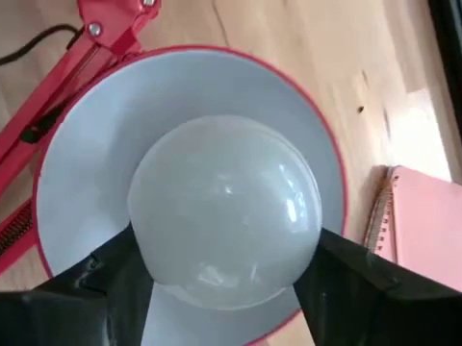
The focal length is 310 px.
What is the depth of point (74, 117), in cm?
11.8
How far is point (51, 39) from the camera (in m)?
0.225
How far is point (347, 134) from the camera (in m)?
0.292
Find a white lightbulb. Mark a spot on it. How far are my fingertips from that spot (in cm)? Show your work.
Where the fingertips would meet: pixel (221, 228), depth ≈ 10.9 cm
White lightbulb: pixel (226, 208), depth ≈ 7.7 cm
Ahead = object depth − fingertip depth = 7.7 − 10.9 = -3.2 cm
Right of the fingertips ≈ -0.2 cm
Down from the fingertips ≈ -1.0 cm
Total distance = √(ahead² + right² + down²) = √((-3.2)² + (-0.2)² + (-1.0)²) = 3.4 cm
